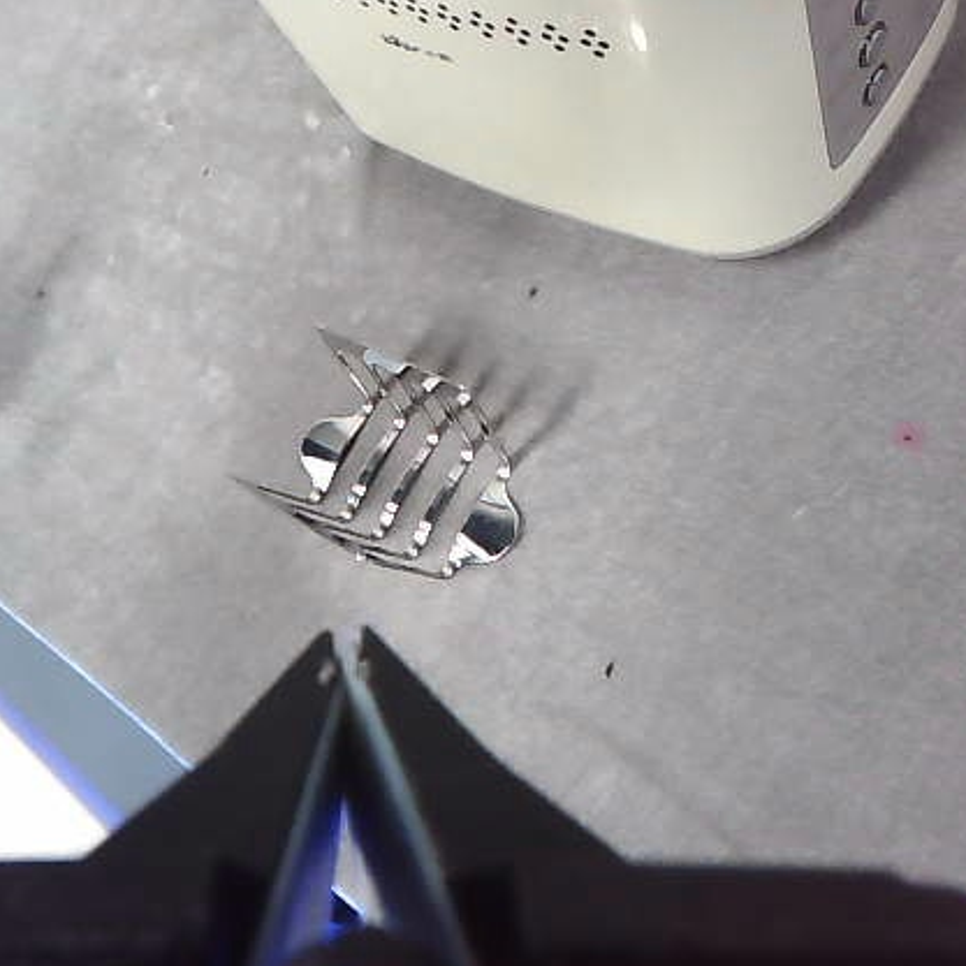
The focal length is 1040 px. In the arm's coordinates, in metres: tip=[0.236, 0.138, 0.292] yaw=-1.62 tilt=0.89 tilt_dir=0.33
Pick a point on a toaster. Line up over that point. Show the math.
Toaster: pixel (677, 75)
Spot straight below the gripper: (687, 867)
Offset right in the image: about 0.042 m
Offset up in the image: about 0.204 m
Image right, in the arm's axes = (cos(yaw), sin(yaw)) = (cos(-1.62), sin(-1.62)) = (-0.049, -0.999)
Image up, in the arm's axes = (-sin(yaw), cos(yaw)) = (0.999, -0.049)
Move = offset right * image right + offset up * image up = 0.042 * (-0.049, -0.999) + 0.204 * (0.999, -0.049) = (0.202, -0.052) m
Goal = tip + move = (0.236, 0.138) + (0.202, -0.052) = (0.438, 0.086) m
Distance to move = sqrt(0.202^2 + (-0.052)^2) = 0.209 m
Lined up to begin with (within 0.02 m)? 0.209 >= 0.02, so no
